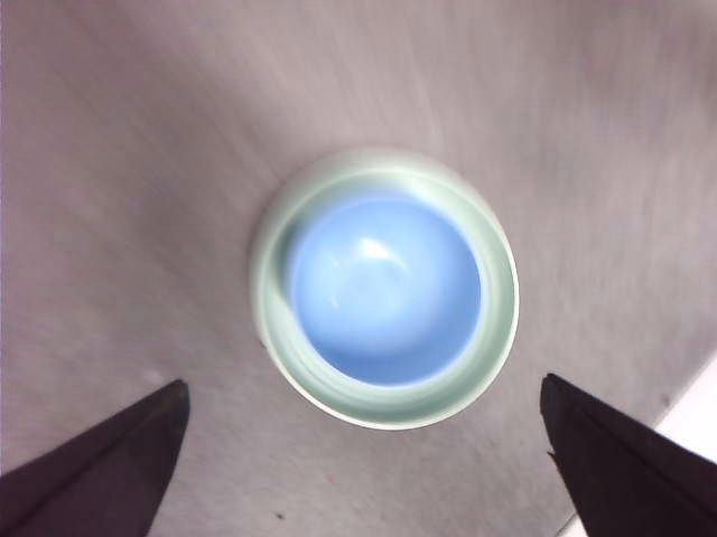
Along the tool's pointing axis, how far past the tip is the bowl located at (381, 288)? 26.2 cm.
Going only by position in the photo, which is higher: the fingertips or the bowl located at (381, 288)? The bowl located at (381, 288).
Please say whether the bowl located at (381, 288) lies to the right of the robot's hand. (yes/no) Yes.
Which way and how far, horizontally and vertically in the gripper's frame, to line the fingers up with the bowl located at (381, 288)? Right 1.0 cm and down 8.3 cm.
